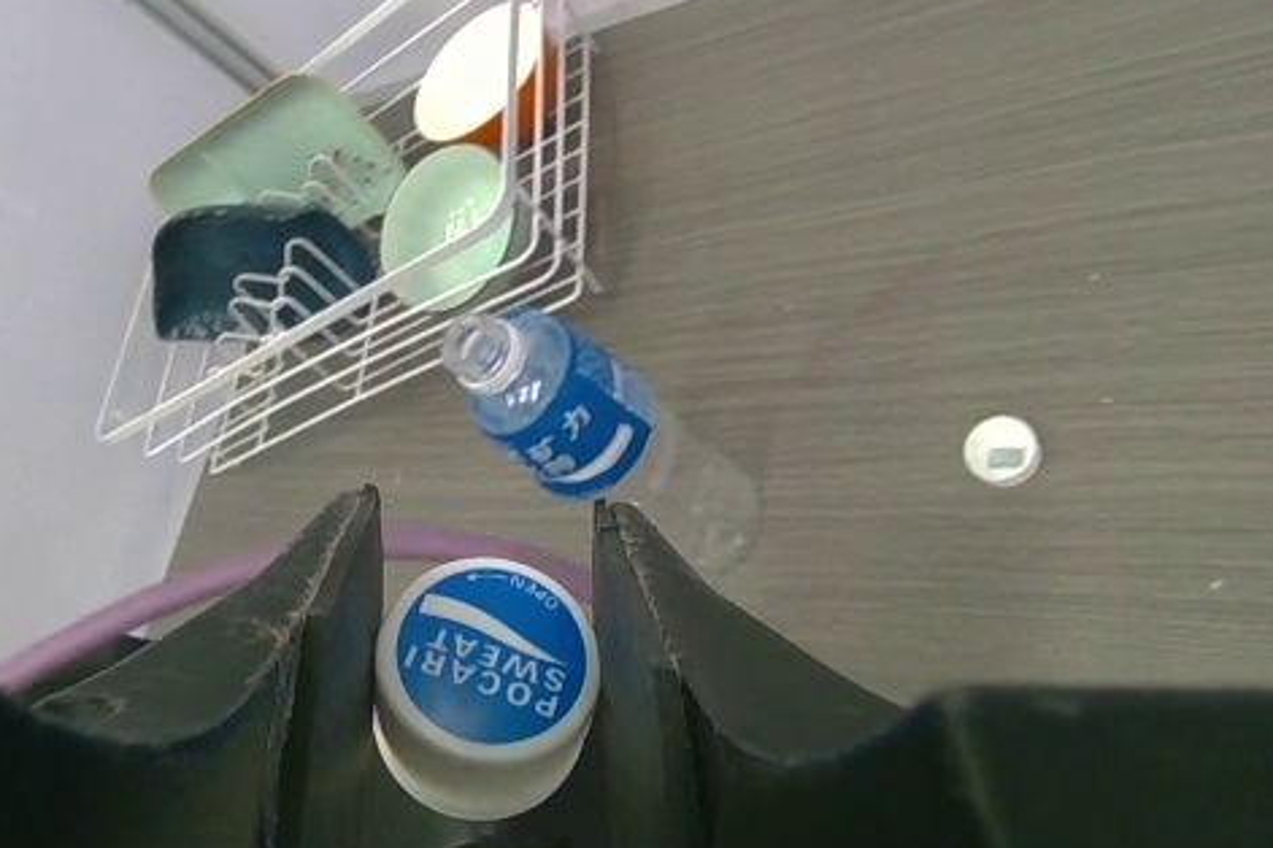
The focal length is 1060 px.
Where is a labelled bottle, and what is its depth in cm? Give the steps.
Position in the image: (577, 417)
Edges: (552, 491), (645, 385)
Size in the image = √((645 - 552)² + (491 - 385)²) = 141 px
Actual size ≈ 6.1 cm
Distance = focal length × actual size / size in the image = 1060 × 6.1 / 141 = 45.9 cm
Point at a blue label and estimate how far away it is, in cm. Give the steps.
Position in the image: (493, 646)
Edges: (398, 656), (585, 656)
Size in the image = 585 - 398 = 187 px
Actual size ≈ 2.3 cm
Distance = focal length × actual size / size in the image = 1060 × 2.3 / 187 = 13.0 cm
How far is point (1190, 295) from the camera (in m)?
0.458
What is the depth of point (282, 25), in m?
0.964
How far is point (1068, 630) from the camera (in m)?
0.433
